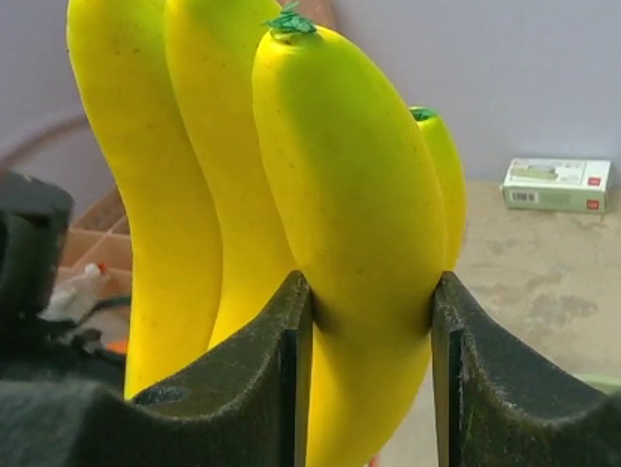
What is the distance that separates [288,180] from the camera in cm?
11.0

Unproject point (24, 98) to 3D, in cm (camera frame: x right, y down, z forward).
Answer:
(-34.6, -16.6, 75.4)

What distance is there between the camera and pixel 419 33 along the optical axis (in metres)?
0.646

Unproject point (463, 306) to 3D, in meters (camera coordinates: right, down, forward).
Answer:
(0.030, 0.014, 0.115)

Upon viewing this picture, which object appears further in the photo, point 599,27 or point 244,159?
point 599,27

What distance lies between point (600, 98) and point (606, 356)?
27.3 centimetres

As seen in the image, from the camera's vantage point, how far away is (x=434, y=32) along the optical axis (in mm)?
635

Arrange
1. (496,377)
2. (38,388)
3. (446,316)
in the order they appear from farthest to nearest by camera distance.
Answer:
(446,316)
(496,377)
(38,388)

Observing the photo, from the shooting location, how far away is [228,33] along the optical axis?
0.363 feet

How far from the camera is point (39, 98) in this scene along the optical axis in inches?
30.20

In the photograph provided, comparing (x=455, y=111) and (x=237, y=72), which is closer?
(x=237, y=72)

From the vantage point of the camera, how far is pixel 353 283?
0.123 metres

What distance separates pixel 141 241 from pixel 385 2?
55.9 cm

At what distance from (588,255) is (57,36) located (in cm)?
69.2

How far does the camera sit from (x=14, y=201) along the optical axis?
0.258 m

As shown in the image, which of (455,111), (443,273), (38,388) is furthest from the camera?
(455,111)

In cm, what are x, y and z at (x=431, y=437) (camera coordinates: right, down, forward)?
(10.2, 17.2, 48.7)

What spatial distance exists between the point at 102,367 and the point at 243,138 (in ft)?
0.634

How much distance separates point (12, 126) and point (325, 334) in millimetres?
722

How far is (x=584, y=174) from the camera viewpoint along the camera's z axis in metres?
0.613

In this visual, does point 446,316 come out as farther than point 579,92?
No

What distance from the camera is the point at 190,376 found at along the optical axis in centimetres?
8.6

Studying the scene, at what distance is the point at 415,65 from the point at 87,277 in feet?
1.496
